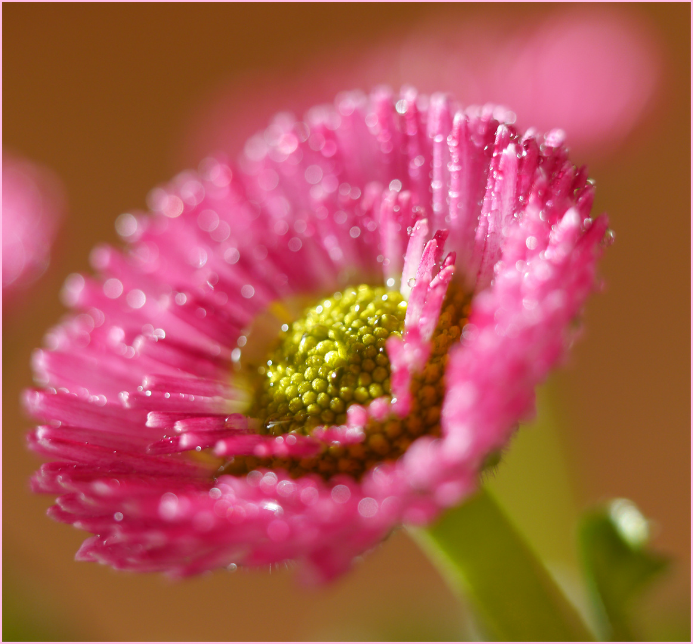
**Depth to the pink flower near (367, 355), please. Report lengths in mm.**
Seen from the camera, the pink flower near (367, 355) lies at a depth of 60 millimeters.

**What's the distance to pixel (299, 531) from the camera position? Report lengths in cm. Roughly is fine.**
The camera is separated from pixel (299, 531) by 5 centimeters.

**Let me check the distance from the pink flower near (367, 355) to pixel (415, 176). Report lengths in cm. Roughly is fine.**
Measured point to point, the pink flower near (367, 355) and pixel (415, 176) are 1 centimeter apart.

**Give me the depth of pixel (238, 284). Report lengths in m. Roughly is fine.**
The depth of pixel (238, 284) is 0.07 meters.

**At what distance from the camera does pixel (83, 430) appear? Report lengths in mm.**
Along the camera's viewing axis, pixel (83, 430) is 59 millimeters out.

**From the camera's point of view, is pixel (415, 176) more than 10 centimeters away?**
nope

